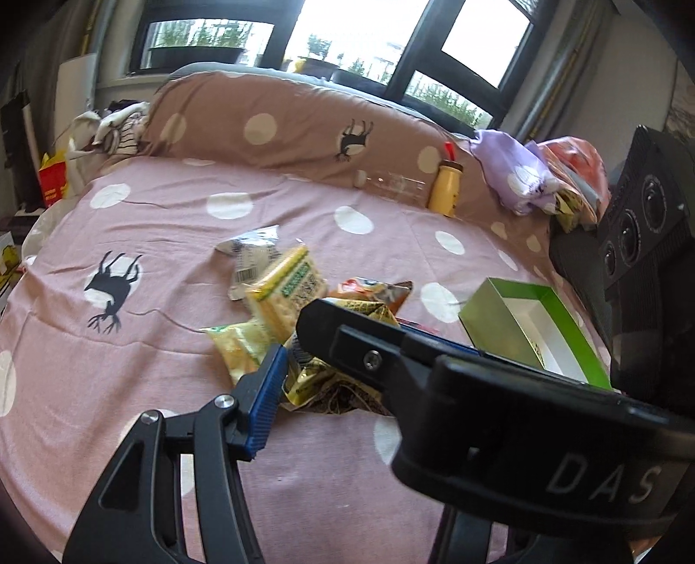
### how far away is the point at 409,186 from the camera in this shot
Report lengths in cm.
~57.1 cm

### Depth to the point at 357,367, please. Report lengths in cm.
~6.9 cm

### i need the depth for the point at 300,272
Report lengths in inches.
~9.8 in

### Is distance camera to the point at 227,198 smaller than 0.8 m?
Yes

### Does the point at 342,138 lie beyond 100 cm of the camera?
No

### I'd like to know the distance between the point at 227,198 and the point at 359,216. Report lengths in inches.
~8.4 in

